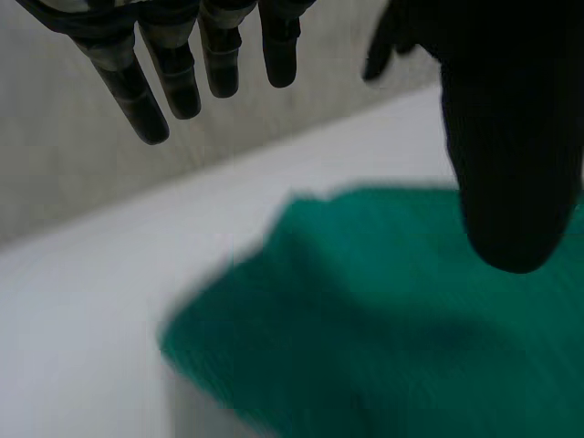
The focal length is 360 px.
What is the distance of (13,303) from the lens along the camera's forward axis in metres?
0.425

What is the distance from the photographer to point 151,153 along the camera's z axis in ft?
2.036

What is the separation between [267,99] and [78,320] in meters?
0.492

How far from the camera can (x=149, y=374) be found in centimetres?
32.2

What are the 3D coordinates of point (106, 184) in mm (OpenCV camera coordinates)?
(-316, -63, 603)

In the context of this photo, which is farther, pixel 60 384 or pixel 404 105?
pixel 404 105

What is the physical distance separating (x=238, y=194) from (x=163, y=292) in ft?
0.658

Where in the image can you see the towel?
[383, 319]

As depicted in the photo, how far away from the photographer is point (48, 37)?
51.5 cm

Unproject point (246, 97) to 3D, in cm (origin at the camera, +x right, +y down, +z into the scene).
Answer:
(-8.6, -23.3, 66.7)

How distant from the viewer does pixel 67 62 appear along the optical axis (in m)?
0.533

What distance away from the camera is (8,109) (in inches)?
20.38

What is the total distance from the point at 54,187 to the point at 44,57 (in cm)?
19.3

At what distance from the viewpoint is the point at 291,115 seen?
717 mm

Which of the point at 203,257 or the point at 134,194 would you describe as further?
the point at 134,194

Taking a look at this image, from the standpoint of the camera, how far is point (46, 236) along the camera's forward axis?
0.561m

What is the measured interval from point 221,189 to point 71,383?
33.8 centimetres
